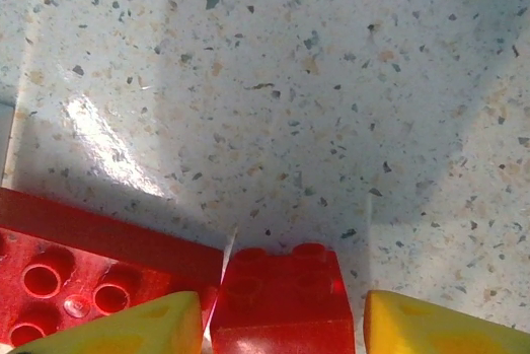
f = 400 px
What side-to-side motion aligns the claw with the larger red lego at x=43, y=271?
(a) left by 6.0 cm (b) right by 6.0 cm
a
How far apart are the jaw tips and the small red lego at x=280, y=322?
0.8 cm
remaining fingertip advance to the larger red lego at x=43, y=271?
0.9 cm
